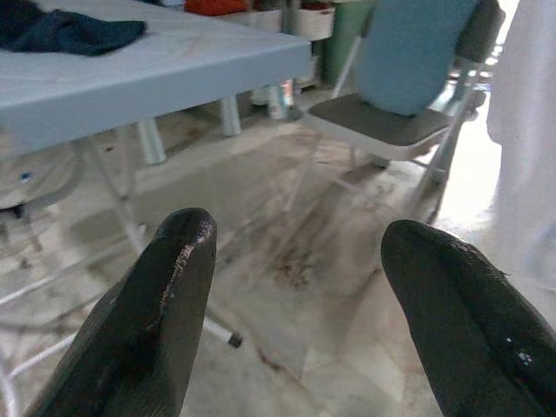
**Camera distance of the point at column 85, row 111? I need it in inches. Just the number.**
11.7

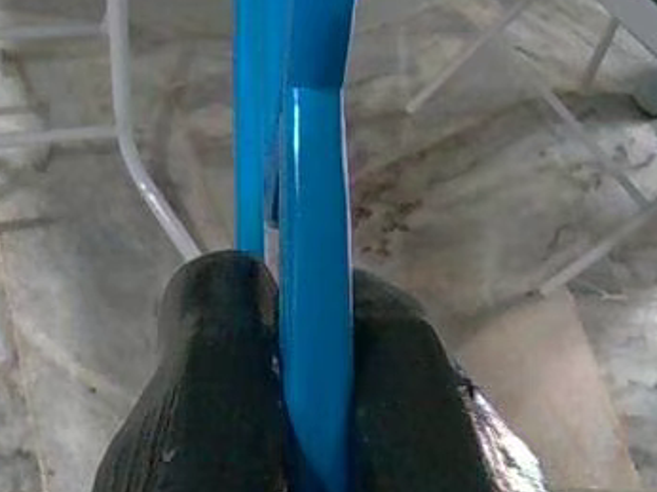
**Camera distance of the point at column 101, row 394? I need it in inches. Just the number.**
32.2

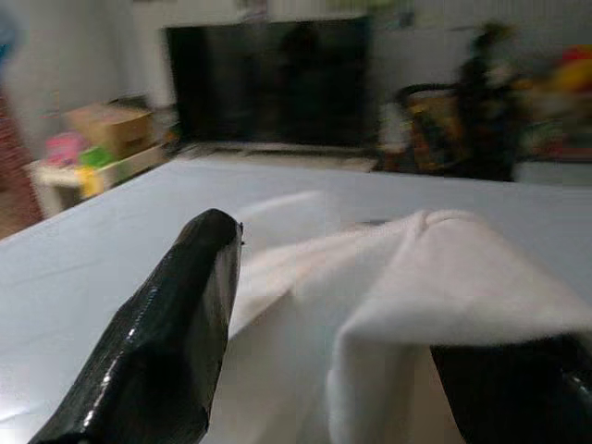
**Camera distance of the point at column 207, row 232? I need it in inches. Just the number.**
3.2

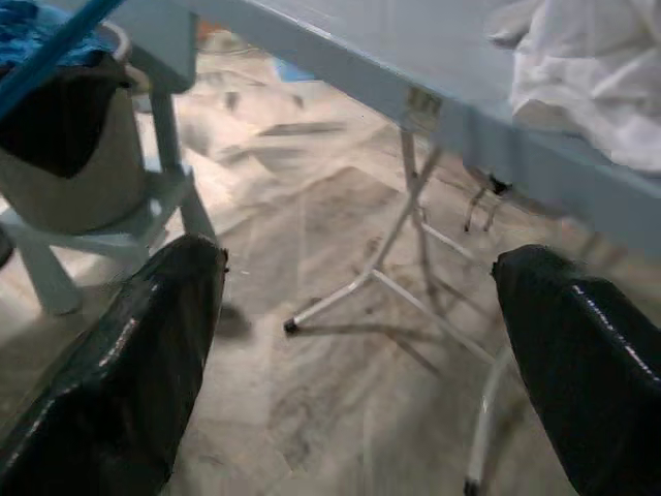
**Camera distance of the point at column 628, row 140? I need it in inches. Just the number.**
9.4

